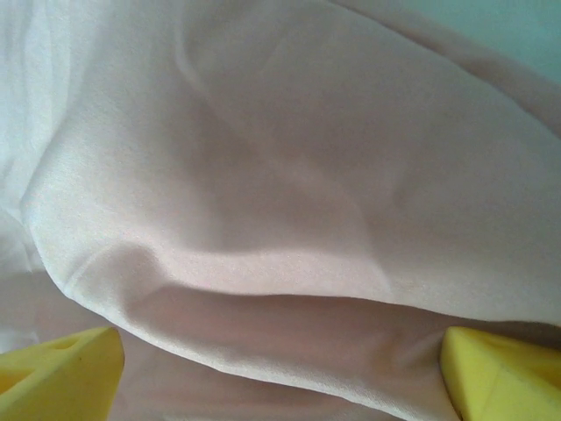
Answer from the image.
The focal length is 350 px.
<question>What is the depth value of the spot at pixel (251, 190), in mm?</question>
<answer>About 101 millimetres</answer>
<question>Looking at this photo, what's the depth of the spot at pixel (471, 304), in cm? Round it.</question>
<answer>About 9 centimetres</answer>
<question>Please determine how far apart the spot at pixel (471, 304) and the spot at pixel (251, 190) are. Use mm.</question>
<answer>About 65 millimetres</answer>
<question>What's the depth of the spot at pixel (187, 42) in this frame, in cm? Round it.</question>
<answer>About 10 centimetres</answer>
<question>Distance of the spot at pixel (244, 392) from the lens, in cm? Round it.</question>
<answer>About 13 centimetres</answer>
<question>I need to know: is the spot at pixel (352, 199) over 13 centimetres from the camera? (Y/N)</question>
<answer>N</answer>
